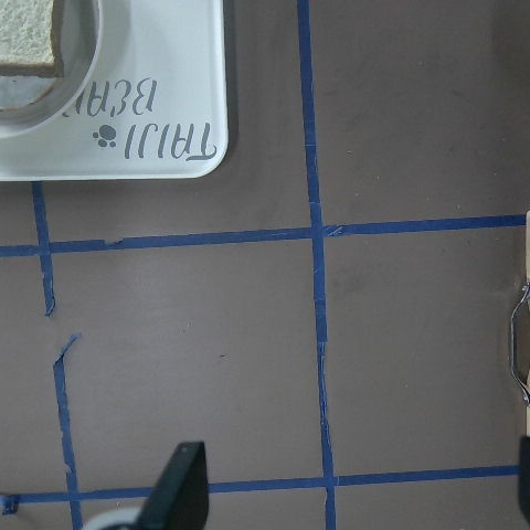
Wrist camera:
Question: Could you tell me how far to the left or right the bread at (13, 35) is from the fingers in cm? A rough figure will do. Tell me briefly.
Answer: 25 centimeters to the left, approximately.

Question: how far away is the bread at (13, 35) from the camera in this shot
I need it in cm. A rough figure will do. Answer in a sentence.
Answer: That's 39 centimeters.

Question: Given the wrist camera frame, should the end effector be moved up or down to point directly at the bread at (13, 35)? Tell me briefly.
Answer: Direction: up.

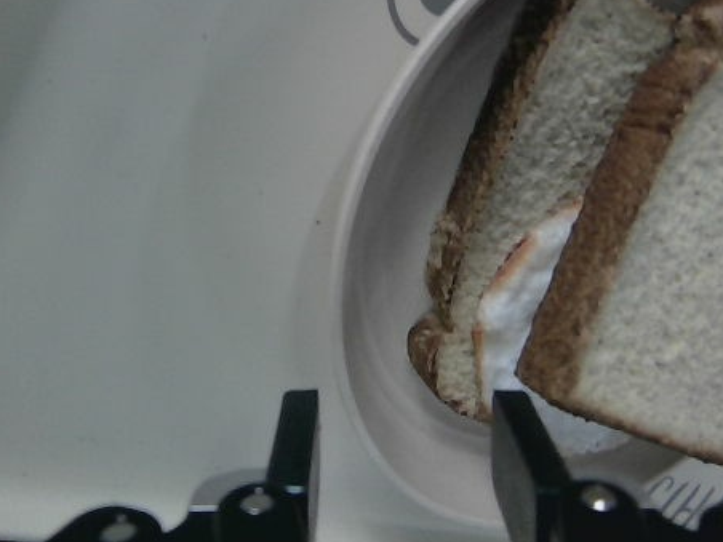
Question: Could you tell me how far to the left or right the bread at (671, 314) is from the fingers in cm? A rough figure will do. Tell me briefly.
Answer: 8 centimeters to the right, approximately.

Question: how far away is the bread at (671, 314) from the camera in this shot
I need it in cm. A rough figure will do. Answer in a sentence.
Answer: That's 21 centimeters.

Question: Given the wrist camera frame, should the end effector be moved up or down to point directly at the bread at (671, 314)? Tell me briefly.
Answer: Direction: up.

